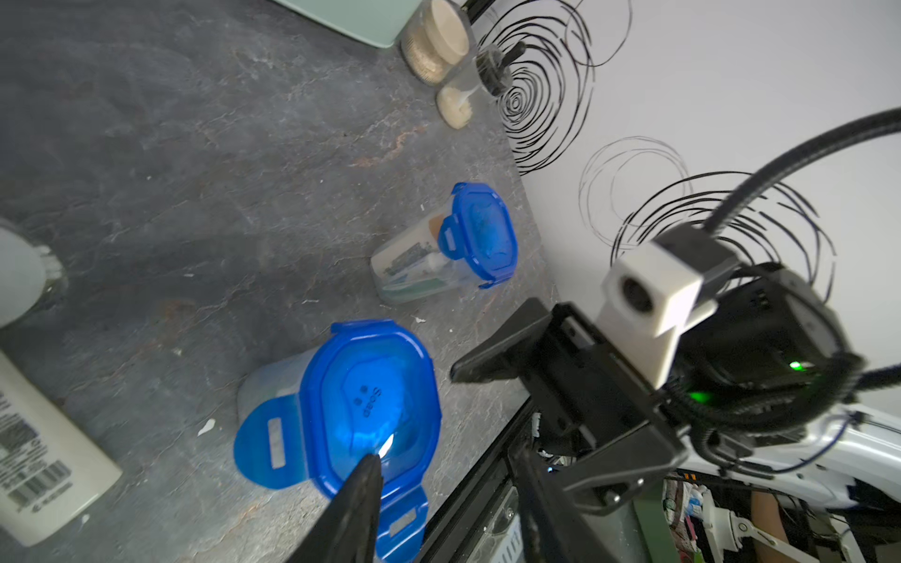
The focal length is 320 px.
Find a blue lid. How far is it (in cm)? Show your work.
Position in the image: (477, 237)
Endpoints: (458, 183), (492, 286)
Apparent size = sqrt((492 - 458)^2 + (286 - 183)^2) = 108 px
Actual size: about 8.7 cm
Distance from the camera = focal length * actual size / apparent size = 320 * 8.7 / 108 = 25.8 cm
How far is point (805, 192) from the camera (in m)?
0.477
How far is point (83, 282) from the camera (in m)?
0.197
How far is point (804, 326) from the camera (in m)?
0.172
